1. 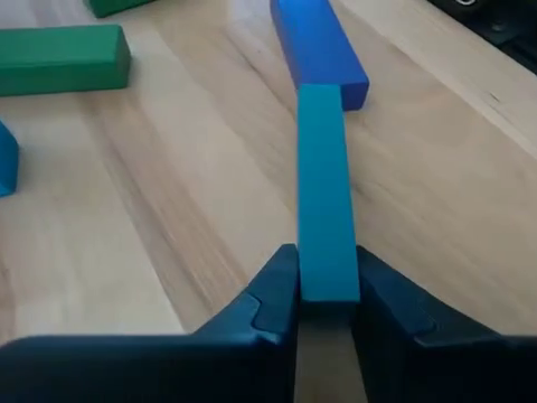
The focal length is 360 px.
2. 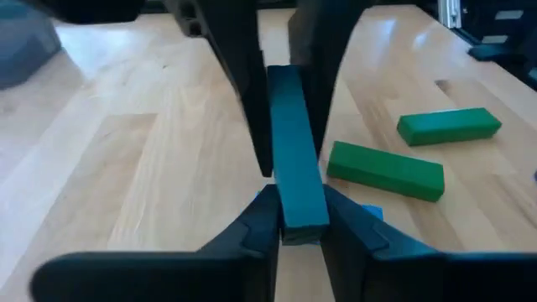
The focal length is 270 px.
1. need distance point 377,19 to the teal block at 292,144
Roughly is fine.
~42 cm
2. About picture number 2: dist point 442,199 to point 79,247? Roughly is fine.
~23 cm
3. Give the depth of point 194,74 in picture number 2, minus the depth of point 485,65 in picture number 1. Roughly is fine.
15 cm
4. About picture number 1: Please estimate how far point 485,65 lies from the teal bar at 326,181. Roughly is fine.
~12 cm
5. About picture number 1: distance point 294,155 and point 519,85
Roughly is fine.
~11 cm
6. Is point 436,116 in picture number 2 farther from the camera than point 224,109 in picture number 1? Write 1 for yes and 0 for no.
1
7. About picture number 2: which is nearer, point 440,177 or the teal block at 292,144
The teal block at 292,144
